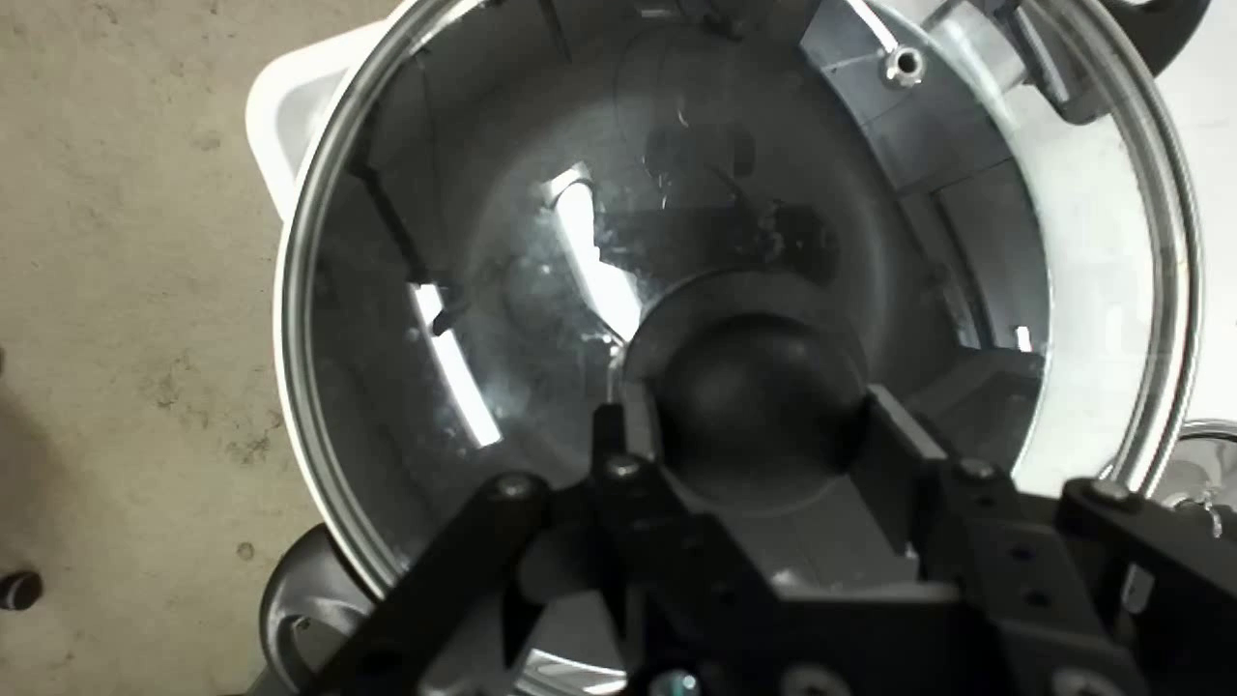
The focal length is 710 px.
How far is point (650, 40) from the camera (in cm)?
20.1
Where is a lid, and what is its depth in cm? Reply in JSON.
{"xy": [835, 194], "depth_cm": 21.1}
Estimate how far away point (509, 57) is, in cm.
20.3
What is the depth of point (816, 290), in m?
0.193
